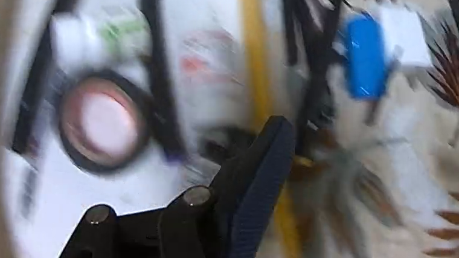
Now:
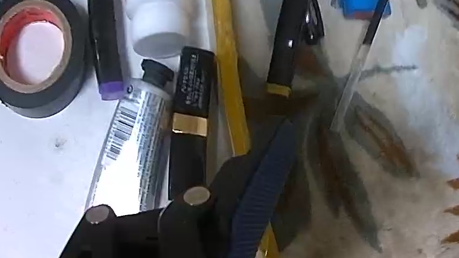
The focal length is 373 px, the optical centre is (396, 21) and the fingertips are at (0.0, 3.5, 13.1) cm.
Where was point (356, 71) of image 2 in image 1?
[360, 145]
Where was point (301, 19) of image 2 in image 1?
[318, 102]
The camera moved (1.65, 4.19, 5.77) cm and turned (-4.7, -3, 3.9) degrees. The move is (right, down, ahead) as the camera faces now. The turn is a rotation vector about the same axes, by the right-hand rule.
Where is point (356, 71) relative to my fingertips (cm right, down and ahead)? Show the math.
Match in image 1: (360, 145)
Lens distortion: too large to triangulate
Estimated depth ≈ 22.5 cm
Right of the camera = (x - centre x) × depth / focal length = (356 - 396) × 22.5 / 373 = -2.4 cm
Down from the camera = (y - centre y) × depth / focal length = (71 - 21) × 22.5 / 373 = 3.0 cm
From the fingertips = (right, down, depth) - fingertips = (-2.4, 3.0, 22.5) - (0.0, 3.5, 13.1) = (-2.4, -0.5, 9.4) cm
Between the fingers? no
